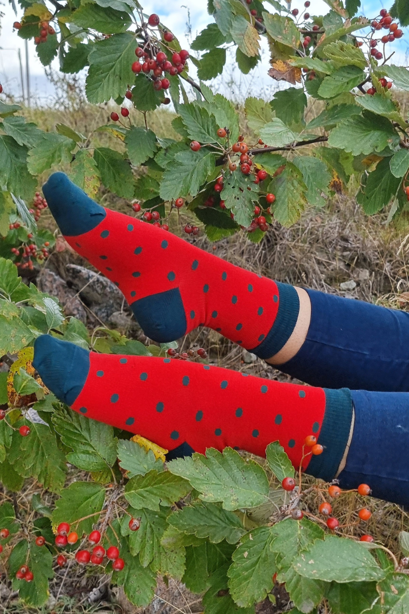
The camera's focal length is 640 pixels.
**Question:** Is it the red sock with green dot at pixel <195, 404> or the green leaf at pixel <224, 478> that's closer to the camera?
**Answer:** Should be the green leaf.

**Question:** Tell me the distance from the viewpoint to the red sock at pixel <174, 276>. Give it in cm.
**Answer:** I'd estimate 85.2 centimeters.

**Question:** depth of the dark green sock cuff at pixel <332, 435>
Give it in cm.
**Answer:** Its depth is about 68.4 centimeters.

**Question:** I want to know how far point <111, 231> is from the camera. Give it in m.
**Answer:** About 0.810 meters.

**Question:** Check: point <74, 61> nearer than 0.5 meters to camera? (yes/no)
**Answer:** No.

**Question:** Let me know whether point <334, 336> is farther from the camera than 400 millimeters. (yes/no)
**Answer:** Yes.

